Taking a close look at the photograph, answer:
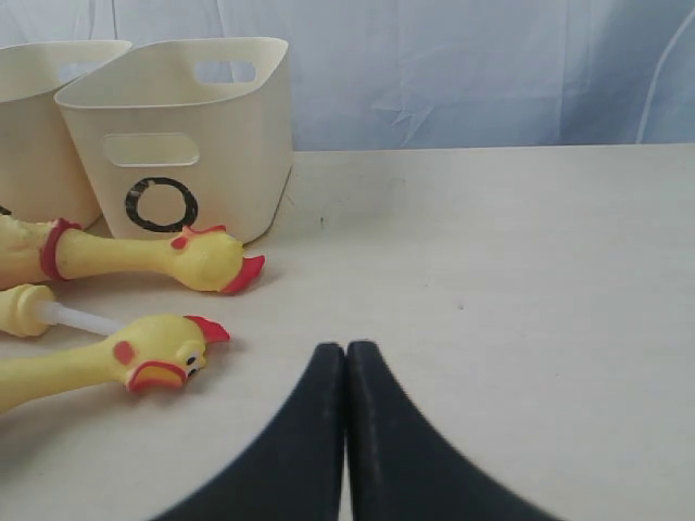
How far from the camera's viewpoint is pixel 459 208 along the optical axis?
550mm

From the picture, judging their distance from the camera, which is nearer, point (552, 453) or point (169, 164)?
point (552, 453)

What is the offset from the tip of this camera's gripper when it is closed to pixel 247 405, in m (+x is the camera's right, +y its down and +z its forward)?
(-0.063, 0.076, 0.227)

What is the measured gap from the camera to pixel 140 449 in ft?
1.062

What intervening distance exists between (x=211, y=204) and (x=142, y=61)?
24.3cm

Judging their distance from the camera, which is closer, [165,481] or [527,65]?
[165,481]

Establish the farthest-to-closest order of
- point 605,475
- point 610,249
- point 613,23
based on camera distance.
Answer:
point 613,23 > point 610,249 > point 605,475

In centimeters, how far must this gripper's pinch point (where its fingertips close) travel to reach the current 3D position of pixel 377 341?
27.4

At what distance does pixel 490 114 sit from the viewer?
0.778 m

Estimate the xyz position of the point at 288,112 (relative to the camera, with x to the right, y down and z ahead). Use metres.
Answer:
(-0.065, -0.143, 0.605)

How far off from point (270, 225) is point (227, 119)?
13.8cm

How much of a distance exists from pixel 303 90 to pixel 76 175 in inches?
14.85

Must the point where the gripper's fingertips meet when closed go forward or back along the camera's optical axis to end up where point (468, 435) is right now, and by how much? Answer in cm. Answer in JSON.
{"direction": "forward", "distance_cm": 19.8}

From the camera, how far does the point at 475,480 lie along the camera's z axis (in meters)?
0.067

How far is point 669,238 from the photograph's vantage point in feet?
1.580

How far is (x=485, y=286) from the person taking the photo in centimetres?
43.8

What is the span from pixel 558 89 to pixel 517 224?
32.7 centimetres

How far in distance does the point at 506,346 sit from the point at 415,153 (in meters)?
0.354

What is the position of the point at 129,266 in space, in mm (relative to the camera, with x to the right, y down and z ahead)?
(-180, 23, 448)

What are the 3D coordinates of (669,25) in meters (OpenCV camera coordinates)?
(0.417, -0.275, 0.696)

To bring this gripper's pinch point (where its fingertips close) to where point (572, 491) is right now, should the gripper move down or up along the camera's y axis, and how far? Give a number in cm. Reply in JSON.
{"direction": "down", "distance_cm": 10.2}

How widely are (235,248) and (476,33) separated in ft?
1.563

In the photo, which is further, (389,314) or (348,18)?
(348,18)

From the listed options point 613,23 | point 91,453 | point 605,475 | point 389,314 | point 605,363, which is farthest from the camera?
point 613,23

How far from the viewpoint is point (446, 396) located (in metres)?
0.343

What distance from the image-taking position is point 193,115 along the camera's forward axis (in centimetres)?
41.9

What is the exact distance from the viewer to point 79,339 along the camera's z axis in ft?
1.346
